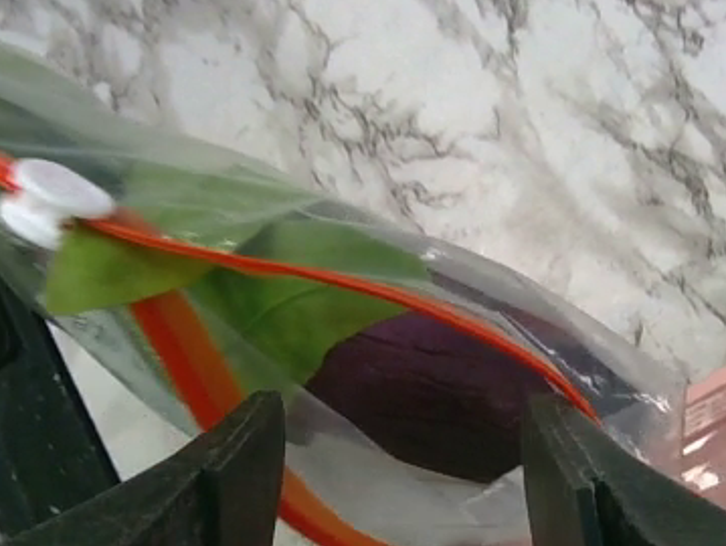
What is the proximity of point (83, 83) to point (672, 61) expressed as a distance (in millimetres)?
329

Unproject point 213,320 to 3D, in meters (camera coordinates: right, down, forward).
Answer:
(-0.028, 0.009, 0.156)

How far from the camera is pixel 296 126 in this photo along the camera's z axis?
1.411 ft

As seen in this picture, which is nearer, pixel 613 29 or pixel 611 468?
pixel 611 468

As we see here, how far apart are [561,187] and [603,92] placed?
53mm

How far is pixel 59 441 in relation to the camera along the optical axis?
412mm

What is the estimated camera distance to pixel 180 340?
0.153 m

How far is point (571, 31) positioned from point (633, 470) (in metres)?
0.343

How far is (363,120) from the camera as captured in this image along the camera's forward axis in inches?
16.49

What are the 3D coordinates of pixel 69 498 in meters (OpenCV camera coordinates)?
(-0.143, 0.111, 0.400)

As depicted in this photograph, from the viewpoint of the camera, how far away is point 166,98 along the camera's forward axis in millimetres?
463

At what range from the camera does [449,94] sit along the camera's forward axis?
40.8cm

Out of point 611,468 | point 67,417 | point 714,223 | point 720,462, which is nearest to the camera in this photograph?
point 611,468

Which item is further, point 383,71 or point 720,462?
point 383,71

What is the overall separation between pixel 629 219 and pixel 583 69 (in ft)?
0.273

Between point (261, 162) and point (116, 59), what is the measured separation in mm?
126

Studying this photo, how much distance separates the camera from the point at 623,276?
351mm

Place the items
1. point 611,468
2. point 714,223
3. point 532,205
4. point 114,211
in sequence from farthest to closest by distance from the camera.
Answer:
point 532,205, point 714,223, point 114,211, point 611,468

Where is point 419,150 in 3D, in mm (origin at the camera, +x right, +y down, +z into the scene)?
(29, -61, 403)

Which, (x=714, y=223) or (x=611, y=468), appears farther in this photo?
(x=714, y=223)

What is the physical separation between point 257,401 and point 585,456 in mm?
58

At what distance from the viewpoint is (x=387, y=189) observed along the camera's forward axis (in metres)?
0.402

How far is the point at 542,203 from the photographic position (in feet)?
1.227
